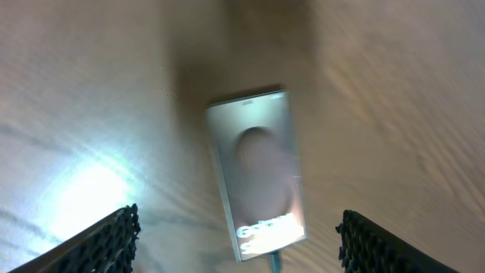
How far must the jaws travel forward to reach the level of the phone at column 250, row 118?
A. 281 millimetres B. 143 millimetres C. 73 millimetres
B. 143 millimetres
